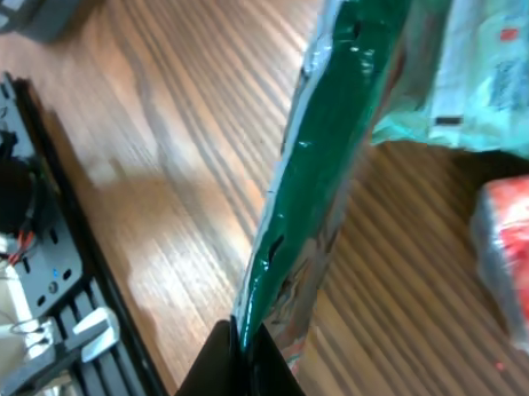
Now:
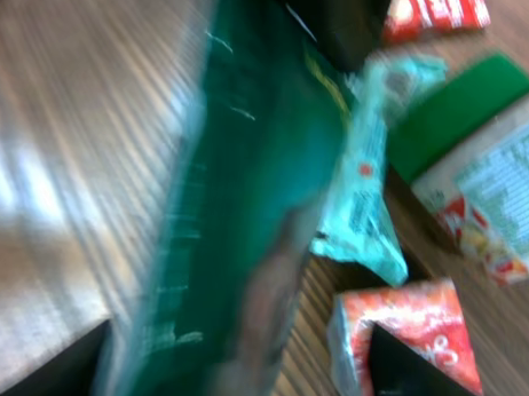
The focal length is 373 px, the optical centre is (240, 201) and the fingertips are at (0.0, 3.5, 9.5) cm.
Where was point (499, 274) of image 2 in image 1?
out of view
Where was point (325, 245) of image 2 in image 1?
[460, 134]
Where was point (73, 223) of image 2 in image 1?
[205, 153]
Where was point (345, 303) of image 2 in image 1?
[491, 192]
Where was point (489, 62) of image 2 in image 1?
out of view
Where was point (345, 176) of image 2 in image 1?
[481, 47]
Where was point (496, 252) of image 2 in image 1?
out of view
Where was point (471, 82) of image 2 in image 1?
out of view
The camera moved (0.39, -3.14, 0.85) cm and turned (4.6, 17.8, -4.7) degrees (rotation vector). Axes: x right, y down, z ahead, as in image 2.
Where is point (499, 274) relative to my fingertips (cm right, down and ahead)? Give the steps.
Match in image 1: out of view, so can't triangulate
Depth ≈ 15.4 cm
Right of the camera ≈ 10.9 cm
Down from the camera ≈ 3.0 cm
From the fingertips = (right, down, depth) - fingertips = (10.9, 3.0, 15.4) - (0.0, 3.5, 9.5) = (10.9, -0.5, 5.9) cm
Between the fingers? no
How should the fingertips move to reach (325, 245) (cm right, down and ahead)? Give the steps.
Match in image 1: (460, 134)
Lens distortion: small
With the camera's turn undone = (460, 134) rotated by (-4.6, -17.8, 4.7) degrees = (326, 182)
Shift in y = 182 - 245 = -63 px
Pixels from centre = 182 - 201 = -19 px
Depth = (focal length × move down - pixels from centre × move ahead) / shift = (373 × (-3.14) - (-19) × 0.85) / (-63) = (-1171.22 - (-16.15)) / (-63) = -1155.07 / (-63) = 18.3 cm
Right of the camera = (x - centre x) × depth / focal length = (325 - 240) × 18.3 / 373 = 4.2 cm
Down from the camera = (y - centre y) × depth / focal length = (245 - 201) × 18.3 / 373 = 2.2 cm
From the fingertips = (right, down, depth) - fingertips = (4.2, 2.2, 18.3) - (0.0, 3.5, 9.5) = (4.2, -1.3, 8.8) cm
Between the fingers? no
